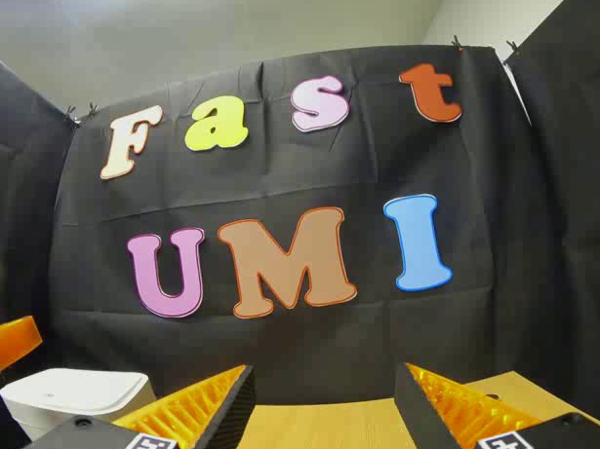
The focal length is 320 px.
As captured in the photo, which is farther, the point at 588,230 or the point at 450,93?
the point at 450,93

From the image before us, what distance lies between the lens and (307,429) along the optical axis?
641 mm

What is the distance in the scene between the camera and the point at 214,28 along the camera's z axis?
172.9 centimetres

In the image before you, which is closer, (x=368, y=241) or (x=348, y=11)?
(x=368, y=241)

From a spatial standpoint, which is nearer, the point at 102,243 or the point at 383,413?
the point at 383,413

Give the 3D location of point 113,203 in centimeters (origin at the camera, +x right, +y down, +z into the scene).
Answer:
(-65.0, -10.0, 98.7)

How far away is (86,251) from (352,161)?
95.9cm

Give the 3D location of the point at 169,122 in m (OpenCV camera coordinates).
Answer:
(-0.478, -0.435, 1.060)

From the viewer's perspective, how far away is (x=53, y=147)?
986mm

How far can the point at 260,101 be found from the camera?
102.6 centimetres

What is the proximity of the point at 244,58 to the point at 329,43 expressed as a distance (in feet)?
2.092

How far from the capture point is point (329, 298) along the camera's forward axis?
0.849 metres

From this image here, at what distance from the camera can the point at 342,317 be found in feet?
2.728

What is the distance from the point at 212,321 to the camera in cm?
87.7

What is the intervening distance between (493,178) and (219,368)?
105.0 centimetres

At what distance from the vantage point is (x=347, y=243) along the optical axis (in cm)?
87.7

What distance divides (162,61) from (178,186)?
5.231 feet
